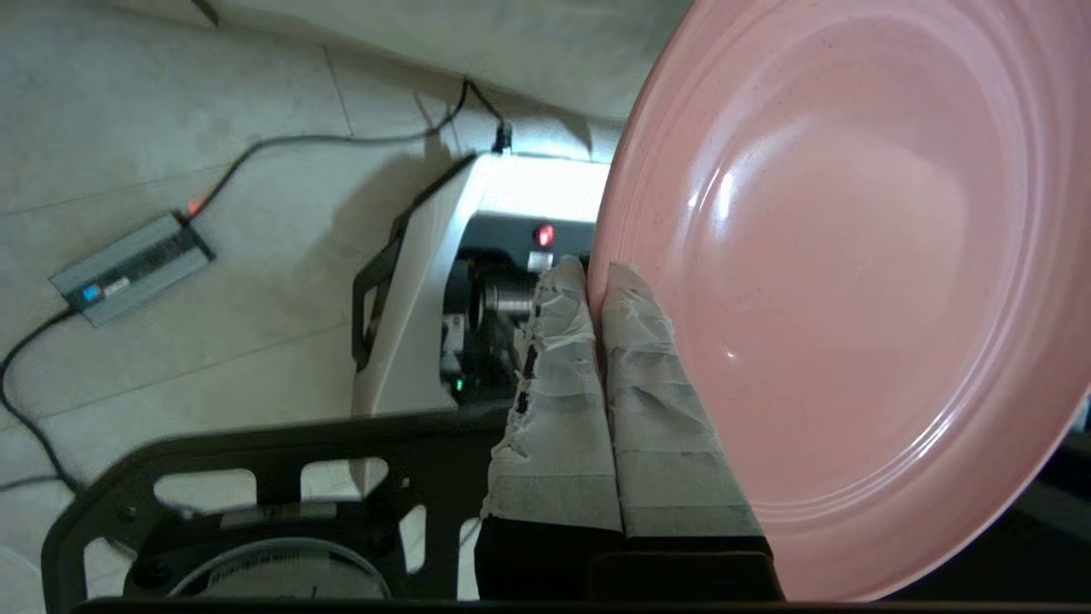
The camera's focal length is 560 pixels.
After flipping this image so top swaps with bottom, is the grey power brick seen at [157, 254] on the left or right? left
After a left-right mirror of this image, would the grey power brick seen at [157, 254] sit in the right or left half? right
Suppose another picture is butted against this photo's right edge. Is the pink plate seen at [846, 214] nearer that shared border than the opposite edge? yes
